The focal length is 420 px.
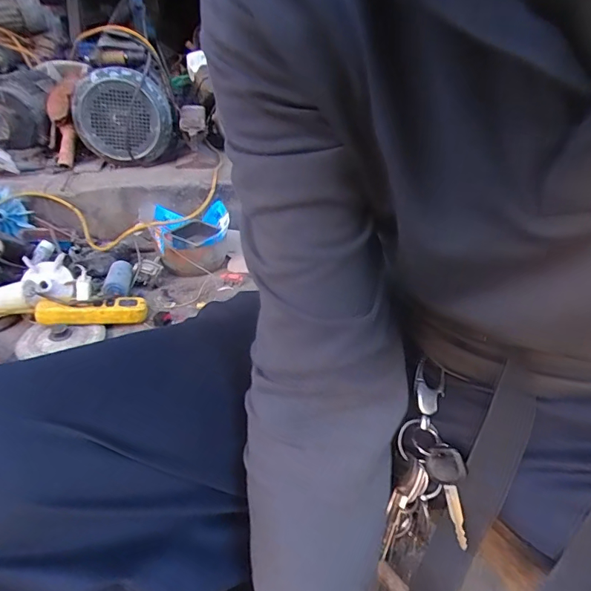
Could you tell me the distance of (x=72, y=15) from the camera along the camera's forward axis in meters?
1.993

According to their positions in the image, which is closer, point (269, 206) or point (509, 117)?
point (509, 117)

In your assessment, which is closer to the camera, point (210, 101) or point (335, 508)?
point (335, 508)

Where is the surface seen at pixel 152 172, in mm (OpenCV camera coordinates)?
(-405, -348, 1188)

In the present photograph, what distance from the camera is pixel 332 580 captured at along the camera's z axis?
25.3 centimetres

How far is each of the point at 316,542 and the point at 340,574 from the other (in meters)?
0.026

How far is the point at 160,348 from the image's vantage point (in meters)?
0.294

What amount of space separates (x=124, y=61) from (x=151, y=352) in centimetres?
113.7

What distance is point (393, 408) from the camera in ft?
0.845

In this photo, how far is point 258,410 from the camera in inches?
10.44

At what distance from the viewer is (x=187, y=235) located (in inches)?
41.41

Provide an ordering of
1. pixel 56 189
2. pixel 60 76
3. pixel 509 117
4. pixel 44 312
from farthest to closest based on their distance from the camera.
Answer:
pixel 60 76 > pixel 56 189 > pixel 44 312 > pixel 509 117

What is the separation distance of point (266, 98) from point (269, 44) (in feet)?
0.077

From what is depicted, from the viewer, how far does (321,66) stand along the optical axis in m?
0.201

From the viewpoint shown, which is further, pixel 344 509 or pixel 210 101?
pixel 210 101

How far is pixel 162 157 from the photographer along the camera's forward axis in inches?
50.29

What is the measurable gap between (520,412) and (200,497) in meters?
0.227

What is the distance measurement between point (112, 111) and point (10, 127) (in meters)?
0.265

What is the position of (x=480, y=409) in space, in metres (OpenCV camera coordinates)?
(0.146, 0.090, 0.330)

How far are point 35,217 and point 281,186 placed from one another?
109.5 cm

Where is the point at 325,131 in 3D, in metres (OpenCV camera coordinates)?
(0.016, -0.085, 0.218)

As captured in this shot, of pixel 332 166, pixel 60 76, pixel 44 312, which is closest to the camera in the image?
pixel 332 166

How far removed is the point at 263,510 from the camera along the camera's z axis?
10.47 inches
